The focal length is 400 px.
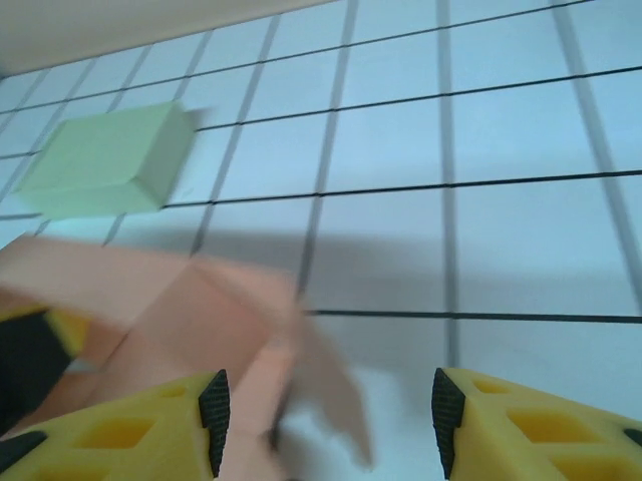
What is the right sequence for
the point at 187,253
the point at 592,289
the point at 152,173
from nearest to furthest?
the point at 592,289
the point at 187,253
the point at 152,173

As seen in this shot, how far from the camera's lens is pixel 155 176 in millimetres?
356

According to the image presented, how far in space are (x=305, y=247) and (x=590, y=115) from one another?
228 mm

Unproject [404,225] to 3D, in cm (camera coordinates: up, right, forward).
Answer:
(1.3, 6.0, 28.1)

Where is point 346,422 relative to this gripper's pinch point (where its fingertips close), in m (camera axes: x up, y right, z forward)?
(-0.066, 0.013, 0.130)

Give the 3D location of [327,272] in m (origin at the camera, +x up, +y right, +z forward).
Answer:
(-0.019, 0.005, 0.280)

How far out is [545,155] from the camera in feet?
0.912

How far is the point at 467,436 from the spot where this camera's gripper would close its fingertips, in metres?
0.032

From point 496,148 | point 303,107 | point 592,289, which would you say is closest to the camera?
point 592,289

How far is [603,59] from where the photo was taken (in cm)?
30.8

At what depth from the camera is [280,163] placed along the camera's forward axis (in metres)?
0.352

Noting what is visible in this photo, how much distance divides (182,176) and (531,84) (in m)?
0.318

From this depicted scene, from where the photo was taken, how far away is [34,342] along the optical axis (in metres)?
0.220

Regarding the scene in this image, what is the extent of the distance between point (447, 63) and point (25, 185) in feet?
1.364

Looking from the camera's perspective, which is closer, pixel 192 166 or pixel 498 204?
pixel 498 204

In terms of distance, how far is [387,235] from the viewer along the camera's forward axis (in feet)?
0.921

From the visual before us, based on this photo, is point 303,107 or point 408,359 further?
point 303,107

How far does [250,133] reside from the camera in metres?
0.387

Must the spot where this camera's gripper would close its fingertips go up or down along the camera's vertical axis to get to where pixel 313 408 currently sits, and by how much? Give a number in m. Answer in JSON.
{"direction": "down", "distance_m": 0.062}

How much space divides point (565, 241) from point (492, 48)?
206 millimetres

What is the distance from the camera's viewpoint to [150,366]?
0.904 ft

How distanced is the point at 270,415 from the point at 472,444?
0.611 feet

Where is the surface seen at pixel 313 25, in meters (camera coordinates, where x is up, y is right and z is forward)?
(0.256, -0.008, 0.460)

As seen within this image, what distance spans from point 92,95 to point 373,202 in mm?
452

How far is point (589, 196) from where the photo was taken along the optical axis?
9.92 inches

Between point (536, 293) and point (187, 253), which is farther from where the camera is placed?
point (187, 253)

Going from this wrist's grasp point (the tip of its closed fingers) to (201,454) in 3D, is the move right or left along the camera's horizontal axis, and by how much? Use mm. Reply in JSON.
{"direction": "left", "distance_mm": 25}
